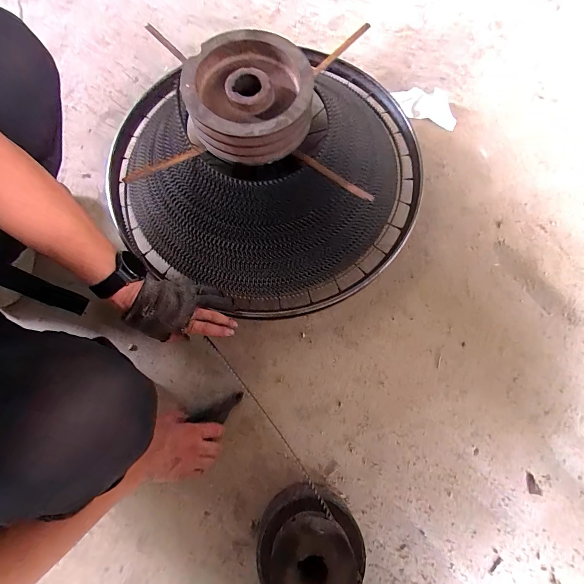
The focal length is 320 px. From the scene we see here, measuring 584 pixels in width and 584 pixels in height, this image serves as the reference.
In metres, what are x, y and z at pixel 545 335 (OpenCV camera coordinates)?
(0.503, 0.086, 0.627)

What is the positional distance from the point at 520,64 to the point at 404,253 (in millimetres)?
667

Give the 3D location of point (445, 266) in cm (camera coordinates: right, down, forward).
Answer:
(32.5, -5.4, 66.8)

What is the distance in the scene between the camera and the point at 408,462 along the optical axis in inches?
22.00

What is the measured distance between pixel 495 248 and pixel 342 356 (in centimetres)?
41.1

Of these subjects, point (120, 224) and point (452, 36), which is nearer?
point (120, 224)

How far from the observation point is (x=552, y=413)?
58.6 cm

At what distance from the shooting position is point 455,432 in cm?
57.7

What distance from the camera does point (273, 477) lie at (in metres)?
0.546

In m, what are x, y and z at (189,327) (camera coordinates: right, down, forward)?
(-0.156, 0.054, 0.480)

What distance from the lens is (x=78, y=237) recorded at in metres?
0.379

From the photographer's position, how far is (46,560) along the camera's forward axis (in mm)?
321

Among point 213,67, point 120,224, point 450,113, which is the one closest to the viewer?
point 213,67

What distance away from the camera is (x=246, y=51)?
50.4 centimetres

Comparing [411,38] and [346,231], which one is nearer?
[346,231]

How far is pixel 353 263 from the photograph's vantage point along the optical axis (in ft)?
1.942

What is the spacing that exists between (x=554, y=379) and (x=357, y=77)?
0.756 meters

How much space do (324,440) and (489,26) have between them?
1.143 m

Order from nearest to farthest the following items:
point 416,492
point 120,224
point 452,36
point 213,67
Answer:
point 213,67 < point 416,492 < point 120,224 < point 452,36

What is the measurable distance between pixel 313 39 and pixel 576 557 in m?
1.237

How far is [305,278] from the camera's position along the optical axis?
570 mm

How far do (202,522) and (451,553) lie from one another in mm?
418
